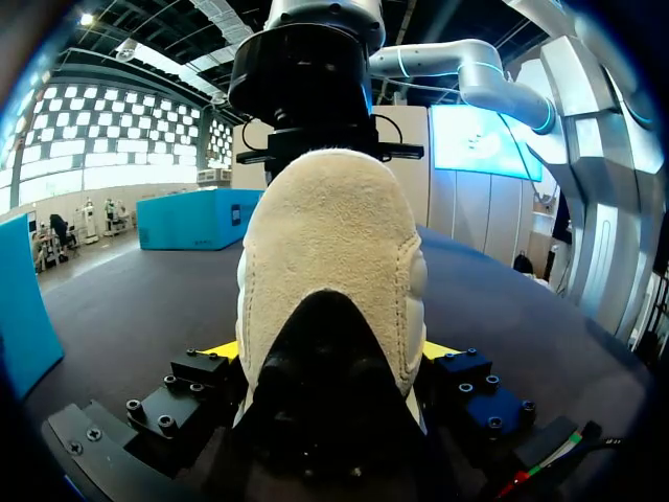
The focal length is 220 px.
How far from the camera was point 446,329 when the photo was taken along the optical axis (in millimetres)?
184

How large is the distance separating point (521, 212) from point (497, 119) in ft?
2.83

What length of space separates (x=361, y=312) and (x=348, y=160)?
54mm

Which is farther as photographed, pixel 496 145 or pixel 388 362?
pixel 496 145

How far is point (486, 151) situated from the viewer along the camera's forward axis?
1.40 metres

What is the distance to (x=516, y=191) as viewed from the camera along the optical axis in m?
1.89

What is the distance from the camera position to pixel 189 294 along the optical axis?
9.62 inches

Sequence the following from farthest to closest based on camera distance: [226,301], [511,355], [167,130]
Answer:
[167,130], [226,301], [511,355]

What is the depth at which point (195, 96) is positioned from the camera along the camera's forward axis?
445.9cm

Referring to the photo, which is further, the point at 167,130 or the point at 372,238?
the point at 167,130

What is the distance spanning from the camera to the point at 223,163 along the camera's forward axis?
6114 millimetres

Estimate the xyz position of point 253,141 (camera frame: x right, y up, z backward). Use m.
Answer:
(-0.994, 1.430, -2.377)

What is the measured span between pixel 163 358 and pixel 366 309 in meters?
0.17

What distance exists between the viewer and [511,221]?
202.2cm

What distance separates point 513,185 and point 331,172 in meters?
2.93

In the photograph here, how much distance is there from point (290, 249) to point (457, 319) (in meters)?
0.20

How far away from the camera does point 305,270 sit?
7.4 cm

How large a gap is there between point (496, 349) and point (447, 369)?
127 millimetres

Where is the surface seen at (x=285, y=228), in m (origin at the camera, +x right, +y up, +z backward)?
(-0.017, 0.010, -0.076)

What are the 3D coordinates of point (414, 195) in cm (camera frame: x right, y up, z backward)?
(83.3, 62.3, -209.6)

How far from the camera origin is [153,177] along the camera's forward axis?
14.366 feet

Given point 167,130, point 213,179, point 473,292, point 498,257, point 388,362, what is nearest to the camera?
point 388,362

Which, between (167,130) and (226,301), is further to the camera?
(167,130)
